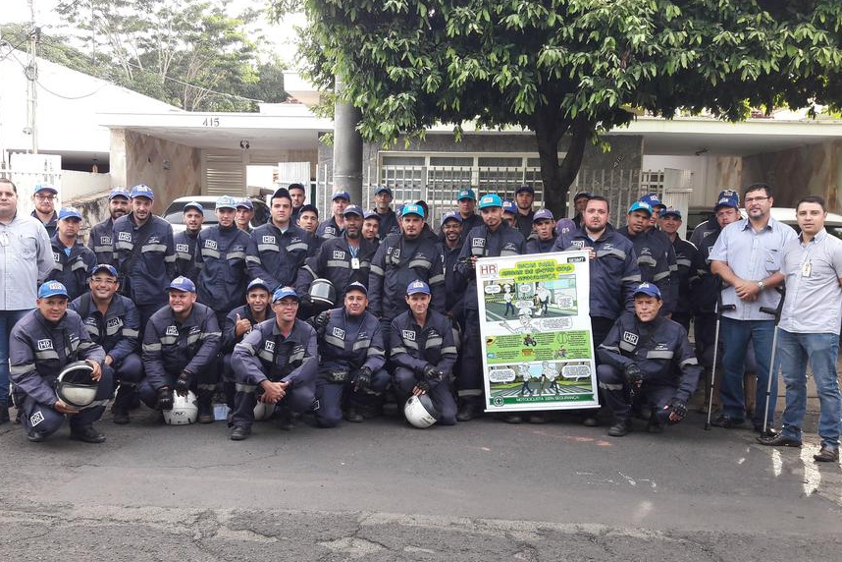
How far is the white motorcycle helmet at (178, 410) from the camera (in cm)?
671.5
